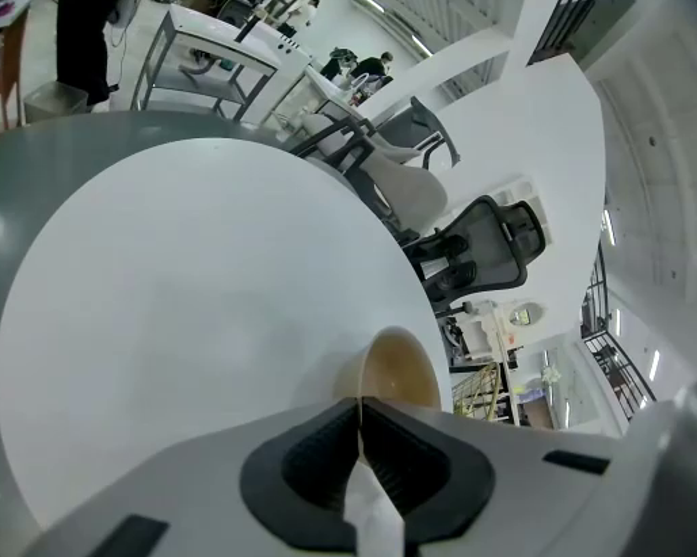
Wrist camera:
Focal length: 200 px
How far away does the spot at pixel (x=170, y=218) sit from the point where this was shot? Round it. 0.11 m.
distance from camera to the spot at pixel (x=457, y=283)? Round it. 1.12 m.
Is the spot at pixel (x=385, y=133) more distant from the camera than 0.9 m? Yes.
